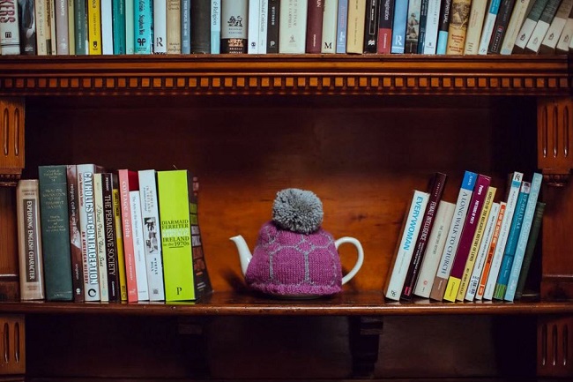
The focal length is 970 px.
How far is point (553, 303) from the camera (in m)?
1.66
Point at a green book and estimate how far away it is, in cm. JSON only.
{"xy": [55, 232], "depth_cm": 168.5}
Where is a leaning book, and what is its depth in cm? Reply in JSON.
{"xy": [29, 240], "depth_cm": 168.7}
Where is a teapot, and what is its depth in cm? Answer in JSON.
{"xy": [296, 250], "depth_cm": 167.1}
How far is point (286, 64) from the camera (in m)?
1.63
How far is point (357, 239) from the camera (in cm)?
184.2
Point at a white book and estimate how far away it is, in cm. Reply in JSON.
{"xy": [87, 231], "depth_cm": 168.9}
